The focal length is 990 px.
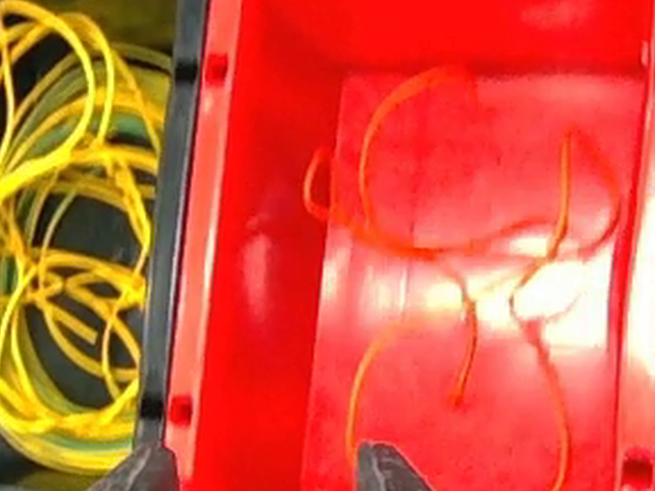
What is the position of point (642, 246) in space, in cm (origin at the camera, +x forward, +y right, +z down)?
(22.1, 7.0, 0.1)

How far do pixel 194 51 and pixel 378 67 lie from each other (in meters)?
0.075

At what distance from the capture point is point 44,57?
33.6cm

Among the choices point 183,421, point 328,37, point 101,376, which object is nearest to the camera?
point 183,421

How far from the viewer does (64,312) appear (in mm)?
352

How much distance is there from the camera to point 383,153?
1.060 ft

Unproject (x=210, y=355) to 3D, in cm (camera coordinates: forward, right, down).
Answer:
(25.5, -3.1, 2.9)

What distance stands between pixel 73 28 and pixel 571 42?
14.6 cm

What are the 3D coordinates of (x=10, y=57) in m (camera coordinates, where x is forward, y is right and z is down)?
(0.323, -0.102, -0.060)

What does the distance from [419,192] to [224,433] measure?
0.338 feet

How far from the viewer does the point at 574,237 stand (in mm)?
300

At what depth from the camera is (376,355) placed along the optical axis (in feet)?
1.032

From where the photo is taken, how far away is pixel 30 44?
32.6 cm

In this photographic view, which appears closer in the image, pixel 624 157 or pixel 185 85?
pixel 185 85

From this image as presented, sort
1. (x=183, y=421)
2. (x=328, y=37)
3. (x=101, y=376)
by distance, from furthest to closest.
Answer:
(x=101, y=376)
(x=328, y=37)
(x=183, y=421)

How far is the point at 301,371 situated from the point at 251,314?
0.147ft

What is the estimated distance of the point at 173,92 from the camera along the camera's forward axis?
0.266 meters

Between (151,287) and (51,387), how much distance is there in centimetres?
11.1

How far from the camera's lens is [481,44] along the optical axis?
0.954 feet

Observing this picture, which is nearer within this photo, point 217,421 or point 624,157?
point 217,421

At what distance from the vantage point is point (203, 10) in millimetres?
266

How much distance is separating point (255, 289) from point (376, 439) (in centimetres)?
7.0

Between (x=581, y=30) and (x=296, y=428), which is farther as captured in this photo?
(x=296, y=428)
